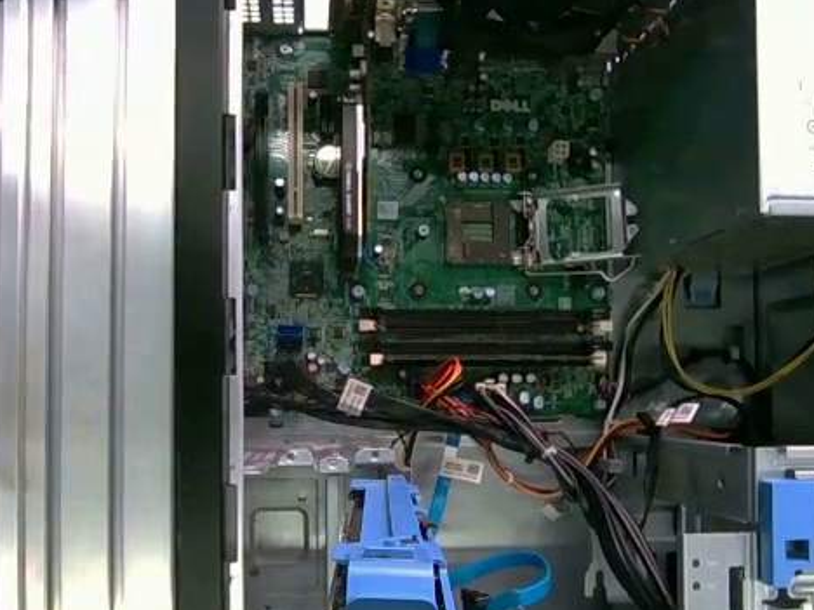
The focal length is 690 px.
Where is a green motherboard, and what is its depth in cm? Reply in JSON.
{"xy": [463, 139], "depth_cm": 44.1}
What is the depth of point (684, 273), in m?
0.45
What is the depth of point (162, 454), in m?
0.44
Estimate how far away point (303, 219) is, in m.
0.43
